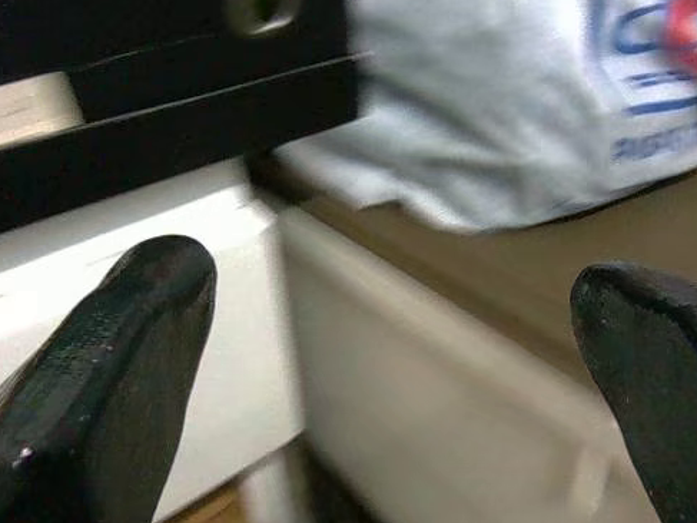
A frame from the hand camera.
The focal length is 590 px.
Prompt: I'm wondering how far the spot at column 128, row 131 is from the spot at column 181, row 364. In millimetres, please. Tell me briefly.
Response: Somewhere around 172 millimeters.

Prompt: The spot at column 219, row 519 and the spot at column 128, row 131: which is further from the camera? Tell me briefly.
Response: The spot at column 219, row 519, I'd say.

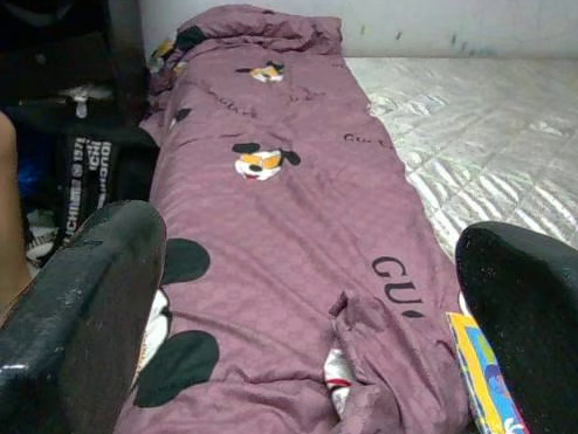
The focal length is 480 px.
Prompt: I'm wondering how far the spot at column 214, row 27 is from the spot at column 460, row 365. In millimetres, please. Tell me briefly.
Response: Somewhere around 1102 millimeters.

Prompt: The spot at column 214, row 27 and the spot at column 447, row 283: which is further from the camera? Tell me briefly.
Response: The spot at column 214, row 27, I'd say.

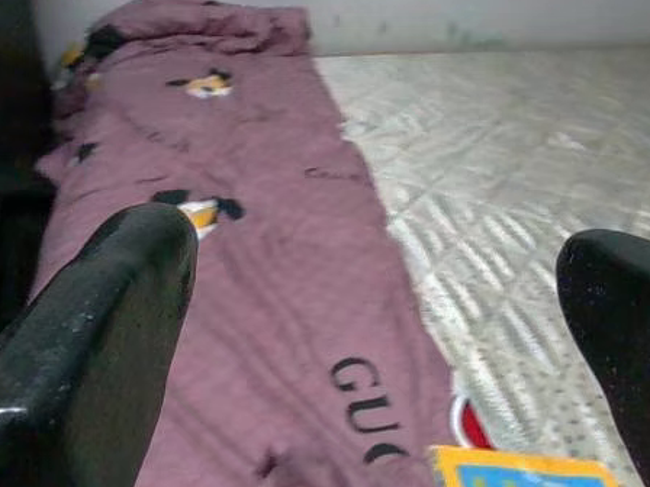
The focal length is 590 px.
Prompt: I'm wondering how far the spot at column 190, row 134 is from the spot at column 148, row 422. In millimetres, please. Tell me briefly.
Response: Somewhere around 876 millimeters.

Prompt: The spot at column 212, row 476 and the spot at column 148, row 422: which is further from the camera? Tell me briefly.
Response: The spot at column 212, row 476, I'd say.

